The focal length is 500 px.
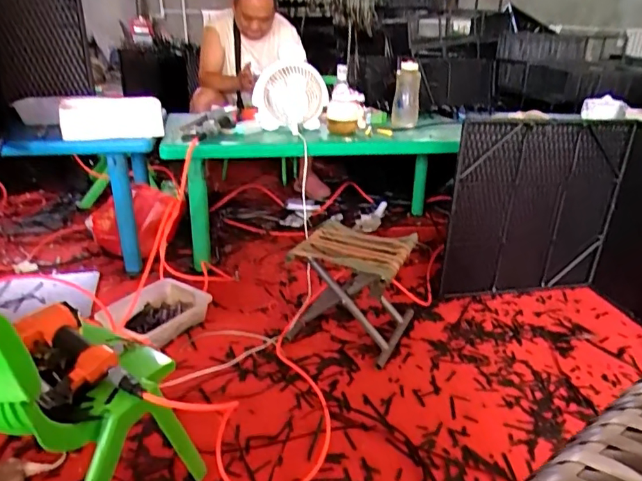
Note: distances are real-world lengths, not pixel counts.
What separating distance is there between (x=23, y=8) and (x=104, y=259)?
0.926 metres

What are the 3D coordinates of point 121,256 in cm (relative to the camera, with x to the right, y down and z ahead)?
(-74.4, 6.1, 190.0)

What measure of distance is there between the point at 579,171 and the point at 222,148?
1.167 meters

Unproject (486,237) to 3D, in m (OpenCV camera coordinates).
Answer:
(0.557, -0.009, 1.644)

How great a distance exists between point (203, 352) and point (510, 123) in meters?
1.110

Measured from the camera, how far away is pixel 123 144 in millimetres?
1555

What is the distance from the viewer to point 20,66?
6.136 ft

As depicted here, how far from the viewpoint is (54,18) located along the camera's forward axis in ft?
5.916

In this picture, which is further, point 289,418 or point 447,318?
point 447,318

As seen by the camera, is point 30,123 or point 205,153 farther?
point 30,123

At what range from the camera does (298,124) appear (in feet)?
6.148

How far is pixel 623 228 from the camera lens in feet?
5.495

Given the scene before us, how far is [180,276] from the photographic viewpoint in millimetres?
1651

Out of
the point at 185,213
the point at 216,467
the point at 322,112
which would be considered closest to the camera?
the point at 216,467

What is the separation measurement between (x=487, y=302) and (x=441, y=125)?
820 millimetres

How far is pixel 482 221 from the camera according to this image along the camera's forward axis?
1.608 m

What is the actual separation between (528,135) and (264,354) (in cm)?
101.1

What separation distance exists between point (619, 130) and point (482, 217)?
506 millimetres

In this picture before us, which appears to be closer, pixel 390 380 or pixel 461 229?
pixel 390 380

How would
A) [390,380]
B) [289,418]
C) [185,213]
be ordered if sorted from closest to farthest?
[289,418], [390,380], [185,213]

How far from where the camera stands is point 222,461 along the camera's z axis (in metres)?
1.056

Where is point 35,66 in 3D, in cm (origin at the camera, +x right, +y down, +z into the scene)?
(-103.3, -63.0, 186.0)

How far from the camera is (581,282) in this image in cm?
178.5
